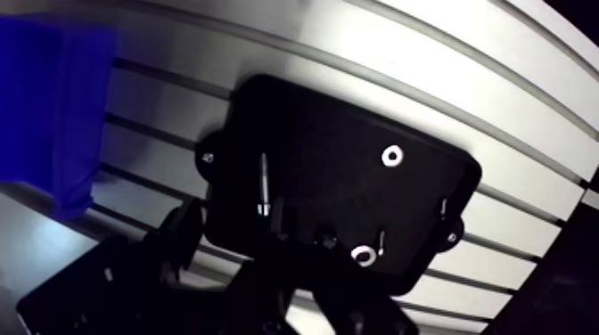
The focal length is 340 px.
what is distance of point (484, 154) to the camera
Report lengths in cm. Roughly 26 cm.
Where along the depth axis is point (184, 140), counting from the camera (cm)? Roughly 27 cm.
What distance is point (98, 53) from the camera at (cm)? Roughly 21 cm.
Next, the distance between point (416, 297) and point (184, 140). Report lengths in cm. Roughly 28 cm.
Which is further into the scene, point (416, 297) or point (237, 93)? Point (416, 297).
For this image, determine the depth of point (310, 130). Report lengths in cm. Roughly 26 cm.
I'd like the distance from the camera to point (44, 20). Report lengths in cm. Roughly 17 cm.
